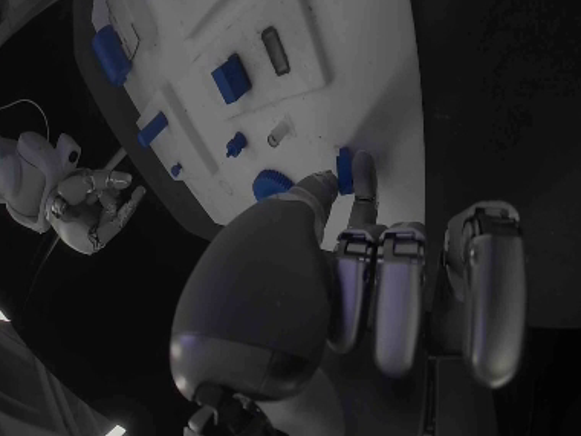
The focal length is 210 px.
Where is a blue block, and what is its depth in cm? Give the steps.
Location: (231, 80)
Endpoints: (223, 63), (239, 96)
Size in the image = √((239 - 223)² + (96 - 63)²) = 37 px
Actual size ≈ 2.0 cm
Distance from the camera = focal length · actual size / size in the image = 210 · 2.0 / 37 = 11.4 cm
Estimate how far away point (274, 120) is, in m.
0.15
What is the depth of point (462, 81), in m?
0.09
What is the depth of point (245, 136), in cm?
17.7
